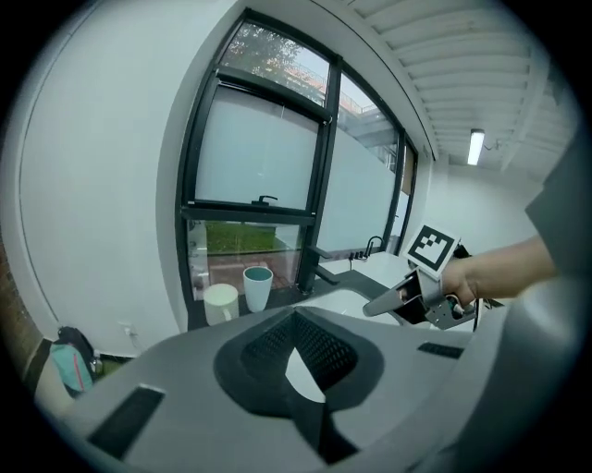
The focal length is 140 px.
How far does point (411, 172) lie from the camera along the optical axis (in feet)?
9.429

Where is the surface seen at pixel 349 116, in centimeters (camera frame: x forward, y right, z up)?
(133.8, 62.2, 147.1)

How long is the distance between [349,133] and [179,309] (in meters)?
2.348

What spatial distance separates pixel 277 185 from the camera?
3.589 ft

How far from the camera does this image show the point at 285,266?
1.401m

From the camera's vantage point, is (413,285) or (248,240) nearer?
(413,285)

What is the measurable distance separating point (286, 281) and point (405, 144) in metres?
3.640

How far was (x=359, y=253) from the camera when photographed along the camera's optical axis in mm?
1984

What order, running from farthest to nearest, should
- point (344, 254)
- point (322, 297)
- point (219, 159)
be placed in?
point (344, 254) → point (219, 159) → point (322, 297)

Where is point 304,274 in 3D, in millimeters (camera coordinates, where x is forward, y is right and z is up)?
(582, 28, -163)

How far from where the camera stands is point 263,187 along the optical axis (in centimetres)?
103.0

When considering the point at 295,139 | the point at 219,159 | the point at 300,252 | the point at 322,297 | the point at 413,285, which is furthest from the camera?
the point at 300,252

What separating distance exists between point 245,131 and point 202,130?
310mm

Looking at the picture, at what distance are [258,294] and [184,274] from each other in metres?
0.767

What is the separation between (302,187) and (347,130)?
3.277 ft

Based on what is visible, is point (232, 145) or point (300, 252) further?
point (300, 252)

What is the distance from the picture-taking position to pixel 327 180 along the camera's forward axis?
127.5 cm

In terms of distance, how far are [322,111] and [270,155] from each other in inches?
27.24

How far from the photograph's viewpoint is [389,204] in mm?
2511

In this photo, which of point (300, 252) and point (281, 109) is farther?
point (300, 252)

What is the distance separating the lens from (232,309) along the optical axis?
33.3cm

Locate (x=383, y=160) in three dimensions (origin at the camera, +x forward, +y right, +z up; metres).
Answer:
(1.991, 1.452, 1.309)

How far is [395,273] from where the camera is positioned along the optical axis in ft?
5.529
